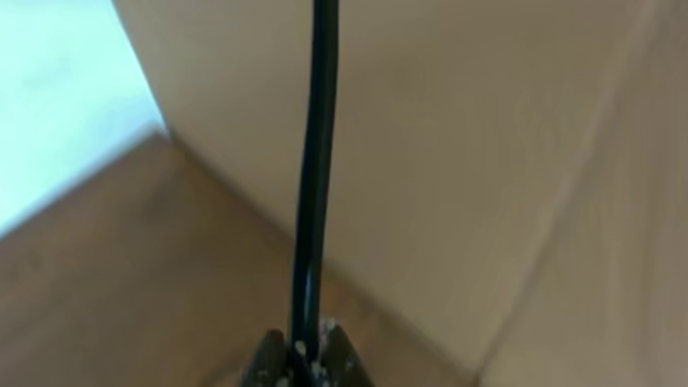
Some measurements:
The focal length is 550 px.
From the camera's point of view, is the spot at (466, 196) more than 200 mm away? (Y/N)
Y.

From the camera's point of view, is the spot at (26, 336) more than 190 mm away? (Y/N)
Y.

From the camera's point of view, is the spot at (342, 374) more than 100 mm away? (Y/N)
N.

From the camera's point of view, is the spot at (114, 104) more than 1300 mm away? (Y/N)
N.

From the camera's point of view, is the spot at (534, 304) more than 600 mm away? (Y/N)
N.

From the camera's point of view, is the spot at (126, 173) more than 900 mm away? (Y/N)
N.

